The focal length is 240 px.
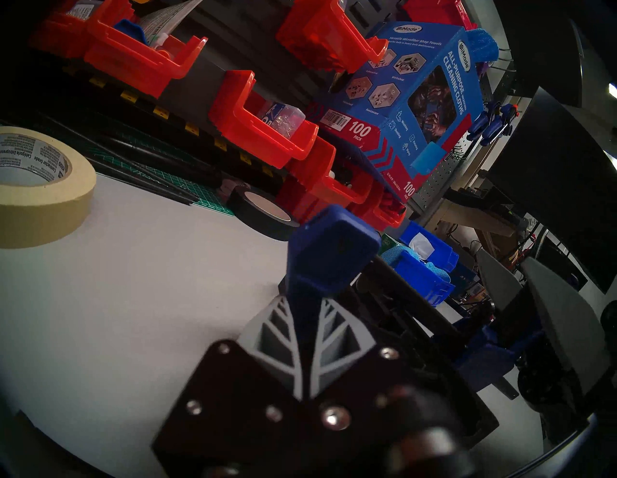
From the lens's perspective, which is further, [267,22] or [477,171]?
[477,171]

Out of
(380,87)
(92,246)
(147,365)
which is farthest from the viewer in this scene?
(380,87)

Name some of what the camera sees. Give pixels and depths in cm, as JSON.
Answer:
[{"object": "clamp", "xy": [329, 256], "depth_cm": 9.2}]

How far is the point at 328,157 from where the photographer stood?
1.021 feet

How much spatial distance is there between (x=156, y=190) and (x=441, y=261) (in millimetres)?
737

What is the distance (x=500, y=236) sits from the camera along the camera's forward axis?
3.908 ft

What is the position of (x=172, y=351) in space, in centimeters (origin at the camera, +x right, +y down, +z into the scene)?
(-6.2, 5.1, 9.8)

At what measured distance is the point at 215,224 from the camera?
0.807ft

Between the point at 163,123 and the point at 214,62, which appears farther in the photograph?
the point at 163,123

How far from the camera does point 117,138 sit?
0.749 ft

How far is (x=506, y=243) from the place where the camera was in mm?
1186

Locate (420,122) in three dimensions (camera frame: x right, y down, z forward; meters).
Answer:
(0.162, -0.168, 0.316)

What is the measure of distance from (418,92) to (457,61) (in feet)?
0.286

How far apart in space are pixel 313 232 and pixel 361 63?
31.1cm

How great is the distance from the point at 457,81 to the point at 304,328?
403 mm

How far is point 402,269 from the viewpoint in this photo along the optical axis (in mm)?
512

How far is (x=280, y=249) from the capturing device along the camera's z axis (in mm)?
297

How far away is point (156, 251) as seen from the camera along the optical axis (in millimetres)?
150
